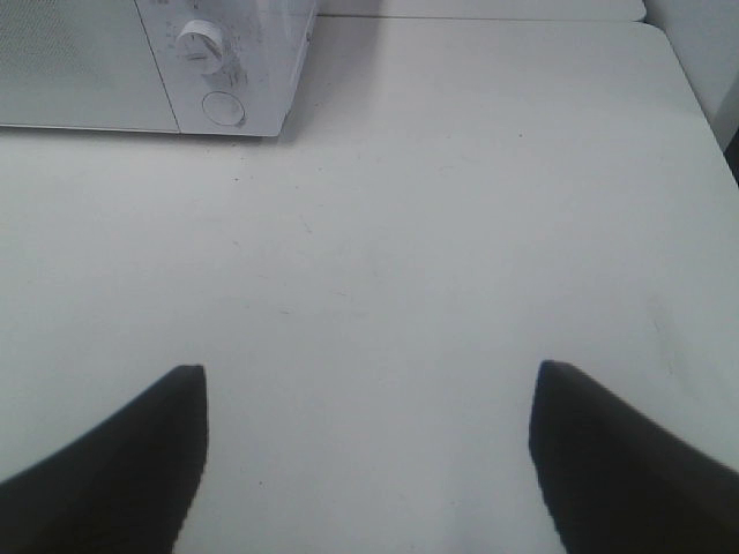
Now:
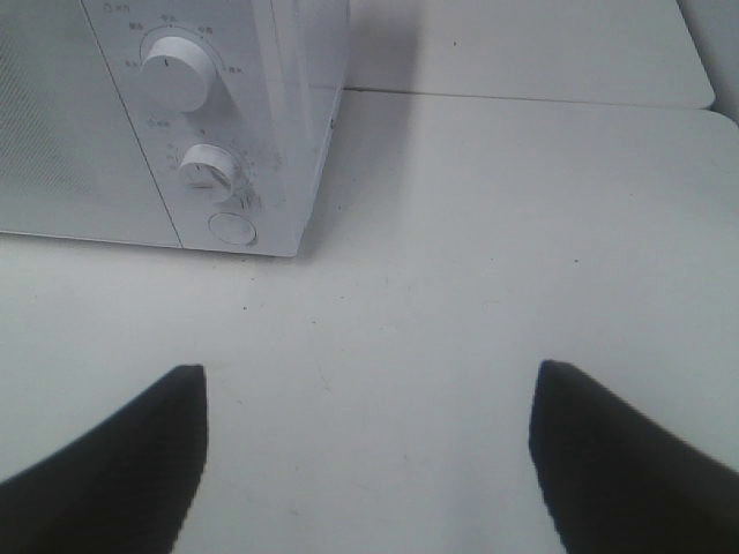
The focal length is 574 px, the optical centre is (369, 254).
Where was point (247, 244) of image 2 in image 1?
[236, 124]
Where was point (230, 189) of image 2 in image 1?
[220, 61]
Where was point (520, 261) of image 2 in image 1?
[473, 139]
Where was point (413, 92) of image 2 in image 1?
[380, 16]
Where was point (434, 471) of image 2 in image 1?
[400, 285]
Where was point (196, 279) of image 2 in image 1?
[193, 161]
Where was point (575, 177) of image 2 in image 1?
[523, 76]
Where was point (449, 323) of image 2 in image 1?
[413, 185]
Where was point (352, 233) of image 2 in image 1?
[328, 123]
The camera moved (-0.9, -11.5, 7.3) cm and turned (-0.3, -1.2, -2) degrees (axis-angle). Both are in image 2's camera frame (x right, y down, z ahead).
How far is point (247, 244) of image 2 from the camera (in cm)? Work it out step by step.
In image 1: (236, 124)
Lens distortion: small
With the camera's turn undone = (236, 124) rotated by (0.3, 1.2, 2) degrees = (253, 117)
Disparity in y = 117 - 244 = -127 px
Pixels from centre = 117 - 254 = -137 px
Depth = (focal length * move down - pixels from centre * move ahead) / disparity = (574 * (-11.5) - (-137) * 7.3) / (-127) = (-6601 - (-1000.1)) / (-127) = -5600.9 / (-127) = 44.1 cm
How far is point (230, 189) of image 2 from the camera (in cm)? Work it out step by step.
In image 1: (220, 61)
Lens distortion: small
With the camera's turn undone = (220, 61) rotated by (0.3, 1.2, 2) degrees = (239, 54)
Disparity in y = 54 - 189 = -135 px
Pixels from centre = 54 - 254 = -200 px
Depth = (focal length * move down - pixels from centre * move ahead) / disparity = (574 * (-11.5) - (-200) * 7.3) / (-135) = (-6601 - (-1460)) / (-135) = -5141 / (-135) = 38.1 cm
